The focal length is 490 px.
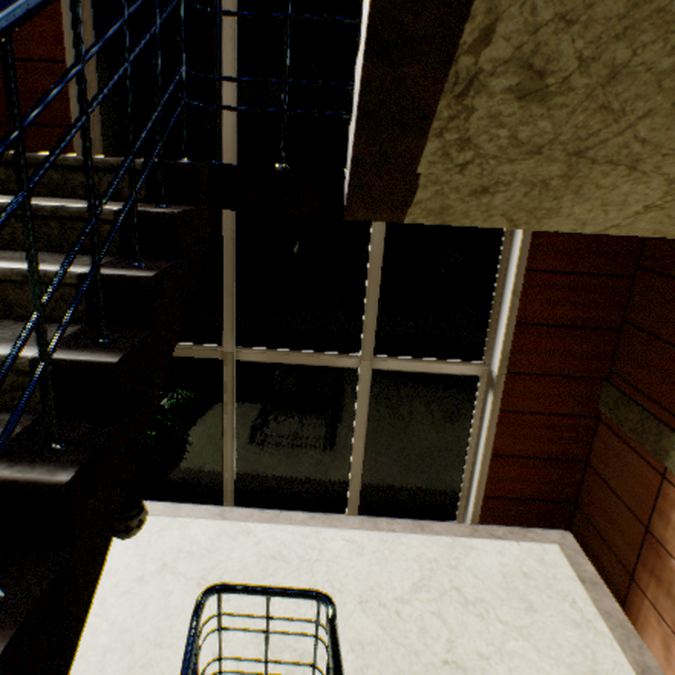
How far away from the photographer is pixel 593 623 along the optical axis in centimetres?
429

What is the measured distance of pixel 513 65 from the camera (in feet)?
4.13

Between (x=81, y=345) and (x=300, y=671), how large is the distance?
3352mm

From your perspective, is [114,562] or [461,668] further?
[114,562]

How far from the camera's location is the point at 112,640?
3699 millimetres

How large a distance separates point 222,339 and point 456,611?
3243 mm

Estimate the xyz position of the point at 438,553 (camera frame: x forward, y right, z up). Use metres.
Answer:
(4.91, 0.98, -2.13)

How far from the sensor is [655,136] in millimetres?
1508

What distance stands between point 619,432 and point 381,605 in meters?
2.65

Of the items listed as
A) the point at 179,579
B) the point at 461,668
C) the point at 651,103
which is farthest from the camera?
the point at 179,579

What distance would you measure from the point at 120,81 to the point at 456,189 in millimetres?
3696

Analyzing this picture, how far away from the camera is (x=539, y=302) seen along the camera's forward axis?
4.62 m

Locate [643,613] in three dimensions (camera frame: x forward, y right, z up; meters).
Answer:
(4.18, 2.49, -2.25)

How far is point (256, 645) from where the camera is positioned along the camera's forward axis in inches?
149

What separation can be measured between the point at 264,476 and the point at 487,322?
2879mm

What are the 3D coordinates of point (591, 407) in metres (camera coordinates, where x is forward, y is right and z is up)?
(4.96, 2.48, -0.69)

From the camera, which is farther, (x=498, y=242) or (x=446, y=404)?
(x=446, y=404)

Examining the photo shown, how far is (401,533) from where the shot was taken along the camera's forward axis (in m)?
5.14

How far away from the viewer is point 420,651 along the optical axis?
388 cm

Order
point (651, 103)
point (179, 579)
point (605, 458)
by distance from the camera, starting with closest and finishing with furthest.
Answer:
1. point (651, 103)
2. point (179, 579)
3. point (605, 458)

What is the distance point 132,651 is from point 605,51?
14.7 ft

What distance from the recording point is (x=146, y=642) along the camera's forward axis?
12.2ft
